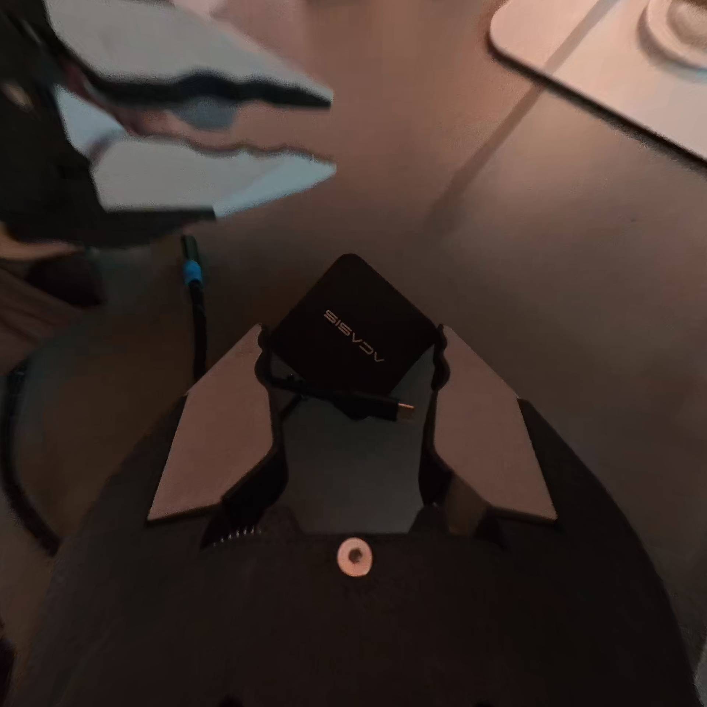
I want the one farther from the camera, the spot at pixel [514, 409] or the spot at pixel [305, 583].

spot at pixel [514, 409]

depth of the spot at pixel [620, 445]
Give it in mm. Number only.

138

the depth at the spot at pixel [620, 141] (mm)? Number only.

171

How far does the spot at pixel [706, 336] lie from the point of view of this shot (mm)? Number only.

142

